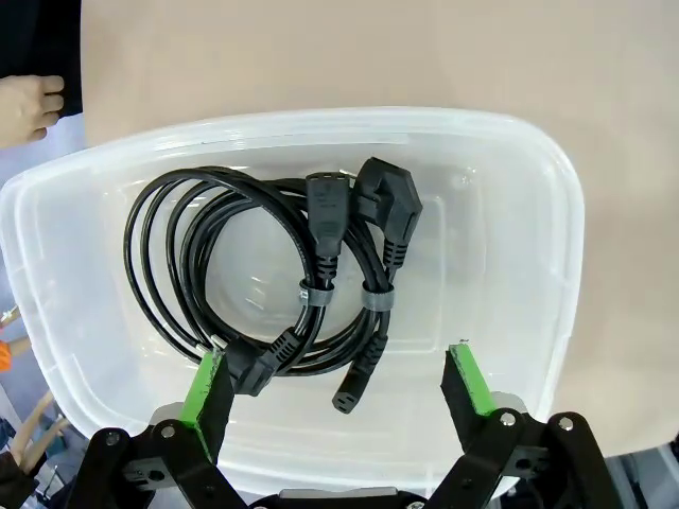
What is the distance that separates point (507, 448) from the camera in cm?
8.2

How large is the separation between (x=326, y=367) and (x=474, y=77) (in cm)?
22.4

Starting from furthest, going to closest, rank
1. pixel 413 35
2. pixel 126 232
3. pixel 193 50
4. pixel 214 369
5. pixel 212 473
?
pixel 126 232, pixel 193 50, pixel 413 35, pixel 214 369, pixel 212 473

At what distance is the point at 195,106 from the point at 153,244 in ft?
0.37

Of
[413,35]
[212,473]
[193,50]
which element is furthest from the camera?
[193,50]

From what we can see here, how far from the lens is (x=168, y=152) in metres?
0.16

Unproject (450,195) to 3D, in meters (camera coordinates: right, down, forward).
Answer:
(0.073, -0.042, 0.240)

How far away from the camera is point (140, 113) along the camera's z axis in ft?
0.86

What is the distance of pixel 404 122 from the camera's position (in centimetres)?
13.1

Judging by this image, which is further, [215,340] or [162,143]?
[215,340]

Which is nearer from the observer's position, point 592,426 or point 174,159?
point 174,159

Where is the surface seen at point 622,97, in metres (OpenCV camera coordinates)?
(0.197, -0.114, 0.198)

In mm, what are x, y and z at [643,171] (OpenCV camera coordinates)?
(221, -65, 211)

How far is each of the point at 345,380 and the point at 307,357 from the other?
1.44 inches

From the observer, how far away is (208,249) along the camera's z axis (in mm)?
264

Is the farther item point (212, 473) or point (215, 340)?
point (215, 340)

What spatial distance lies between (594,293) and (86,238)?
39.6 cm

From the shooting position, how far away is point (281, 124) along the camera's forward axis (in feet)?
0.46

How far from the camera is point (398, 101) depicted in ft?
0.76

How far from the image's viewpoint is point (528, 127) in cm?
12.4

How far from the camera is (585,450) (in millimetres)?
76

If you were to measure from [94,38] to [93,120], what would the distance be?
0.246 ft

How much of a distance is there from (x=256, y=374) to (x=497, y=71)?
25.0 cm
